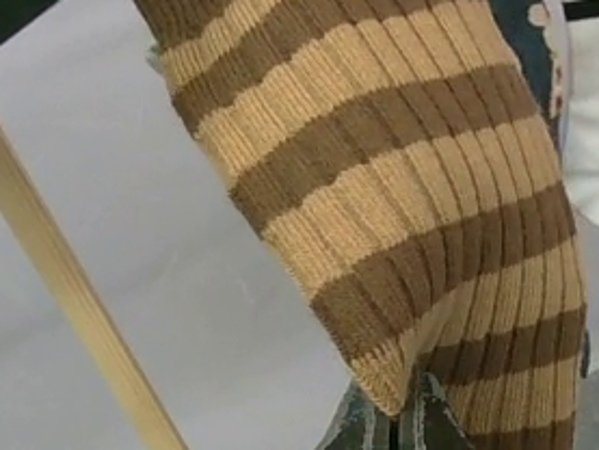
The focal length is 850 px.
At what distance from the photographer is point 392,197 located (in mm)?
130

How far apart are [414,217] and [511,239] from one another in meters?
0.023

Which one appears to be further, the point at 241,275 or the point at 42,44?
the point at 241,275

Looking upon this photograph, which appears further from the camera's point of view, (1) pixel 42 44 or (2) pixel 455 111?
(1) pixel 42 44

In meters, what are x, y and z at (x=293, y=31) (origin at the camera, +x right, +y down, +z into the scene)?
(-0.001, -0.031, 0.140)

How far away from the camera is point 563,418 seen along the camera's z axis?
149 mm

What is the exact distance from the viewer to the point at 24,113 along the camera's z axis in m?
0.525

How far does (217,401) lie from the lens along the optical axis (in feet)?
2.091

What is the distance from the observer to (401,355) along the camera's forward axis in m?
0.122

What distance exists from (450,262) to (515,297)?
17 millimetres

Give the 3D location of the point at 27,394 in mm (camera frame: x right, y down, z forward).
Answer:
(-181, 115, 589)

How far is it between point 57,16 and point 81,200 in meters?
0.112

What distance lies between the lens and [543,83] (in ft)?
1.372

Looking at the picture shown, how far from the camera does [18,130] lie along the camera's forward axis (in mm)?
527

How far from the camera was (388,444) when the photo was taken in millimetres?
108

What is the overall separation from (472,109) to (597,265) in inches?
20.88

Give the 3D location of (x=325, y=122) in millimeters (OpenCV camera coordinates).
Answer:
(4, -16, 134)

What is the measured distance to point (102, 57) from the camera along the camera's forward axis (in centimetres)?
52.7

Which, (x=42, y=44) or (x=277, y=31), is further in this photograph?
(x=42, y=44)

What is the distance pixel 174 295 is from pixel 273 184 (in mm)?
475

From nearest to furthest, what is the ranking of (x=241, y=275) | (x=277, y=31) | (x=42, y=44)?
(x=277, y=31), (x=42, y=44), (x=241, y=275)

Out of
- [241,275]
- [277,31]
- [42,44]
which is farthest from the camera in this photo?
[241,275]
